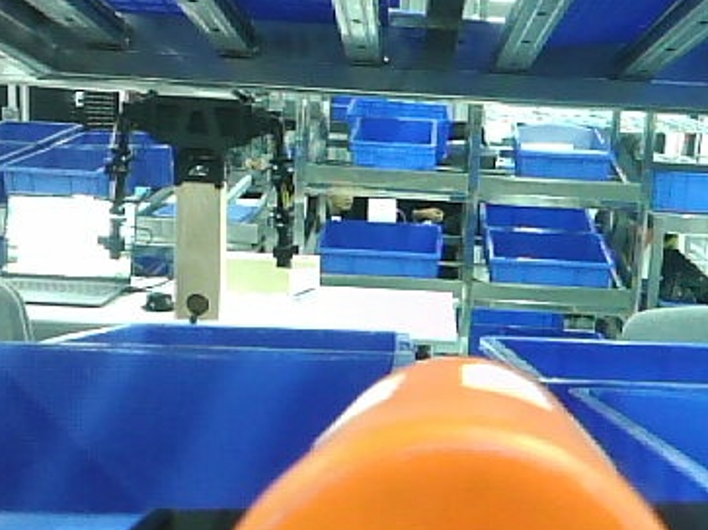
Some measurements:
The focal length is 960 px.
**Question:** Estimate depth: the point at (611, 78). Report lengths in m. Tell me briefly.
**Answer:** From the lens, the point at (611, 78) is about 1.088 meters away.

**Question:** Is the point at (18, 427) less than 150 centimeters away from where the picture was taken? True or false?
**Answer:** true

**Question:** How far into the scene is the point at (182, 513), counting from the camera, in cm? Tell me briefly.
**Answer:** Looking through the camera, the point at (182, 513) is about 11.9 centimeters away.

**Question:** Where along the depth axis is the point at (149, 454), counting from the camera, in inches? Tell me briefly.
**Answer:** The z-distance from the camera to the point at (149, 454) is 29.6 inches.

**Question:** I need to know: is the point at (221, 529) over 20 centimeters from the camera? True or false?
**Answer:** false

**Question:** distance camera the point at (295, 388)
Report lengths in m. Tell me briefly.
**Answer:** The distance between the lens and the point at (295, 388) is 0.748 meters.

